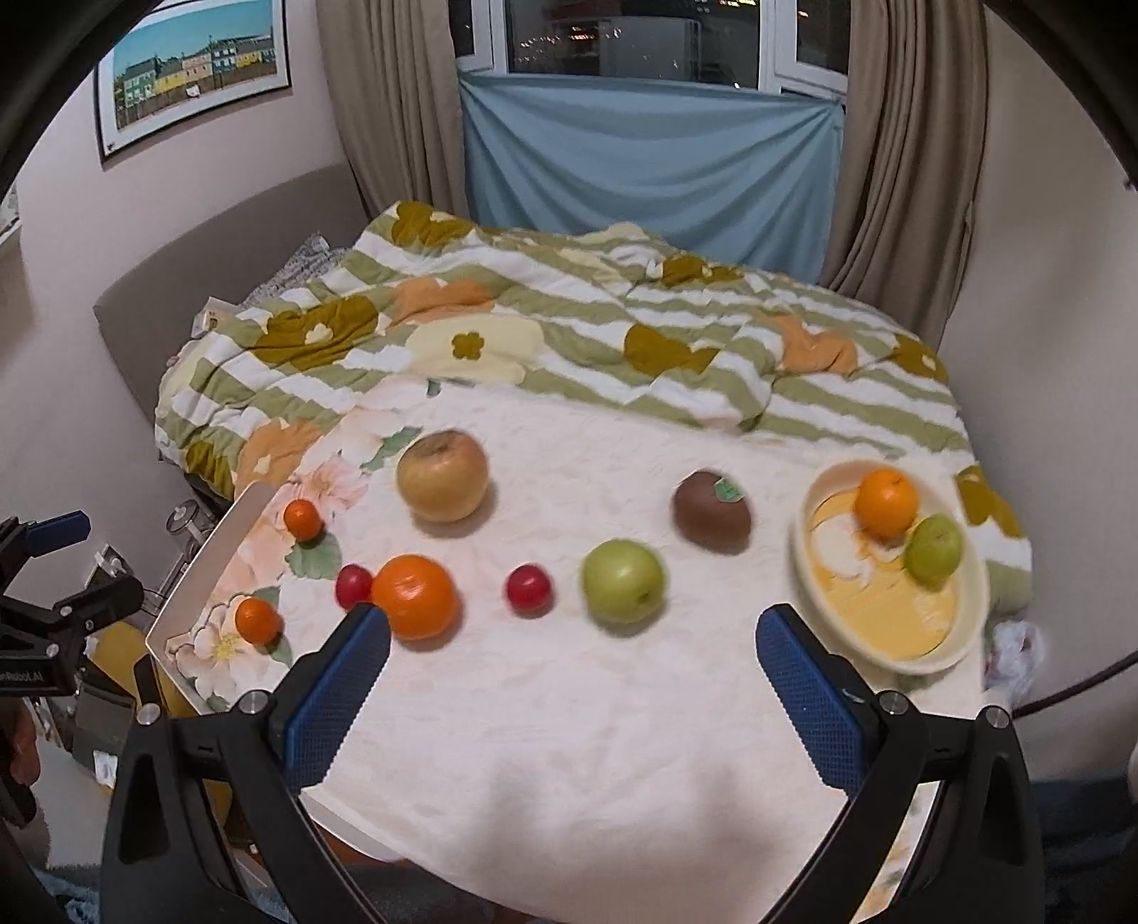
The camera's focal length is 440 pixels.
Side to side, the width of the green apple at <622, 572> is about 5 cm.
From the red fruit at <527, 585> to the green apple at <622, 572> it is 6 cm.
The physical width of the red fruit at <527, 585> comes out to 3 cm.
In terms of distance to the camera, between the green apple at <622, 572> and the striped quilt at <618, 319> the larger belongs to the striped quilt.
